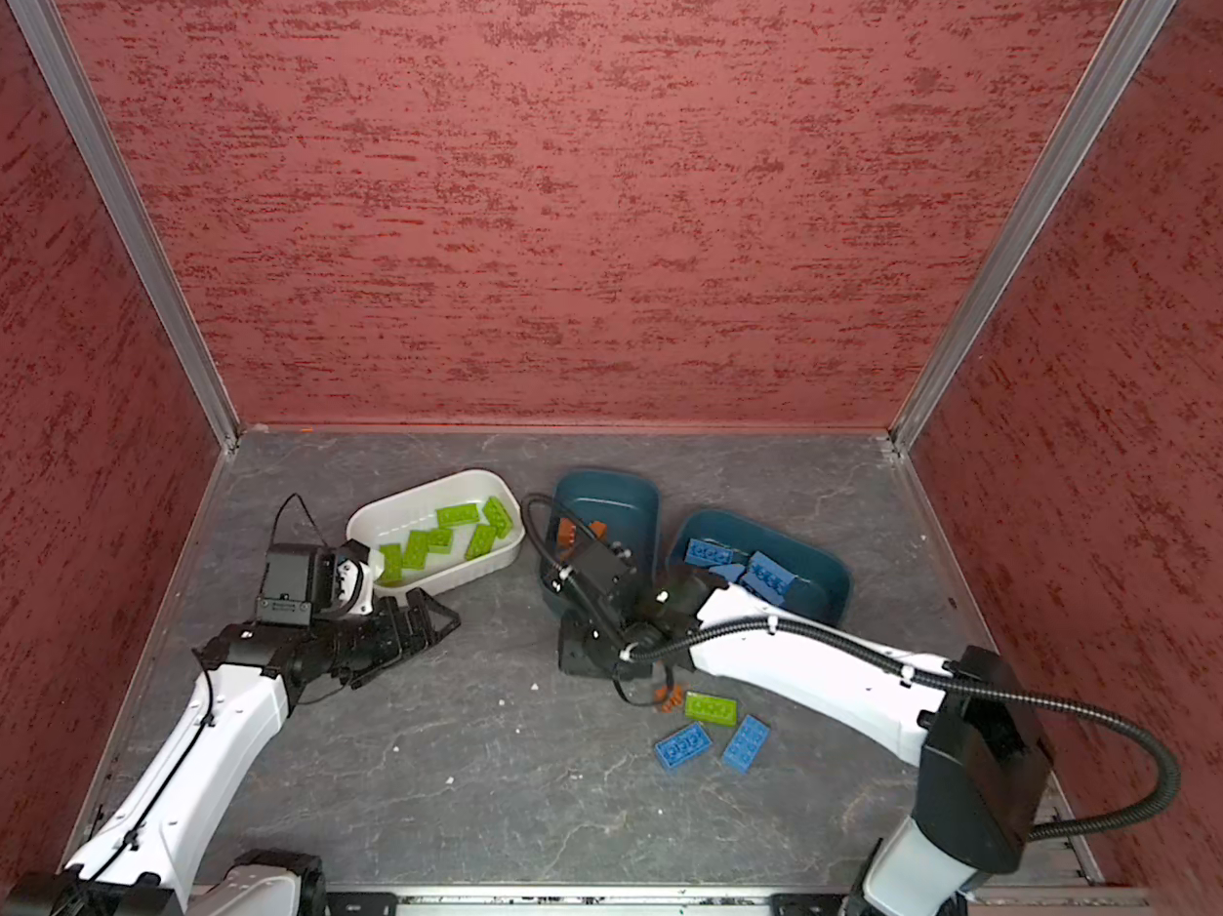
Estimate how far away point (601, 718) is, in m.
0.912
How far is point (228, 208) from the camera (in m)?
0.969
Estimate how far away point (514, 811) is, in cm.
83.8
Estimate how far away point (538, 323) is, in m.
1.109
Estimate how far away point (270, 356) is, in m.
1.167
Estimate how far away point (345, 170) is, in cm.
92.5
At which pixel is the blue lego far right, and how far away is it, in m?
(749, 740), 0.875 m
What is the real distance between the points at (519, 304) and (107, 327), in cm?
56.7
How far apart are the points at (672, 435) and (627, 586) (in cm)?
65.3
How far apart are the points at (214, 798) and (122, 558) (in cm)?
59.8
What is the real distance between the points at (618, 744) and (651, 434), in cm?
56.6
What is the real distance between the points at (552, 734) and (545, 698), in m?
0.048
